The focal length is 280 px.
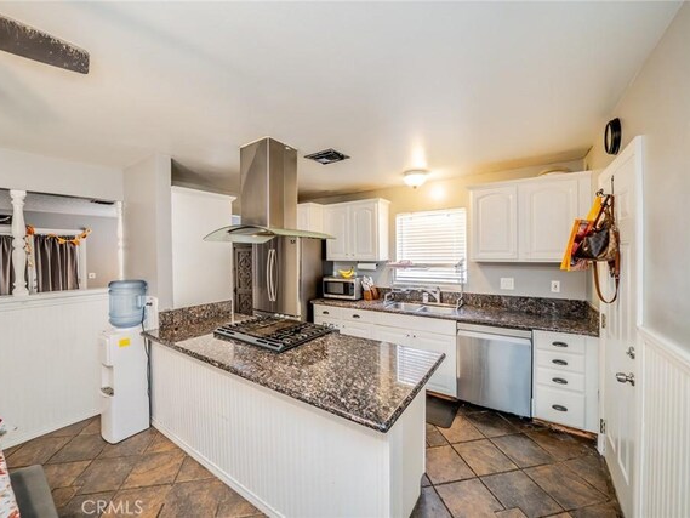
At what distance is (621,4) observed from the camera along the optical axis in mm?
1019

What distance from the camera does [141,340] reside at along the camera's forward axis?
2521mm

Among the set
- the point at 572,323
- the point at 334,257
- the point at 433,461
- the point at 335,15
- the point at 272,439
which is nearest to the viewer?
the point at 335,15

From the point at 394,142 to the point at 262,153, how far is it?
3.55 feet

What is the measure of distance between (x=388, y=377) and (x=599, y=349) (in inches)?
75.3

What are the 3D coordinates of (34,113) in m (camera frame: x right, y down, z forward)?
(-1.97, -0.93, 1.87)

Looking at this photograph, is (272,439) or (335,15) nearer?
(335,15)

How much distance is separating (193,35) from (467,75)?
4.24ft

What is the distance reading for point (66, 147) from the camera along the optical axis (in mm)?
2431

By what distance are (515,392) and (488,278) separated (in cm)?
123

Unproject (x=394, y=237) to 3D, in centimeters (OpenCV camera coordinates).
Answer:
(70, -30, 390)

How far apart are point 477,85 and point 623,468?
231cm

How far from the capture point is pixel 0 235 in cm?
278

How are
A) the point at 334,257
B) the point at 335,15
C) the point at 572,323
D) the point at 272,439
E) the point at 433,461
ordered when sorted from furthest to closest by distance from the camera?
the point at 334,257 → the point at 572,323 → the point at 433,461 → the point at 272,439 → the point at 335,15

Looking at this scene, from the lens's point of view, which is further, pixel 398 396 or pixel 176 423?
pixel 176 423

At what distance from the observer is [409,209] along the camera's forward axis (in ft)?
12.4

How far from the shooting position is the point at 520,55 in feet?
4.23

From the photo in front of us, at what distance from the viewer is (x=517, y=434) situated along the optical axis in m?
2.33

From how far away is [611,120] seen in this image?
1.76 m

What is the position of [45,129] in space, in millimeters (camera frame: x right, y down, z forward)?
(-2130, -926, 2097)

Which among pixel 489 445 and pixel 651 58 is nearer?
pixel 651 58

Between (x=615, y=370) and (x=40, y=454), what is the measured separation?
4.23m

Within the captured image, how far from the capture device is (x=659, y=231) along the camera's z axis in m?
1.18
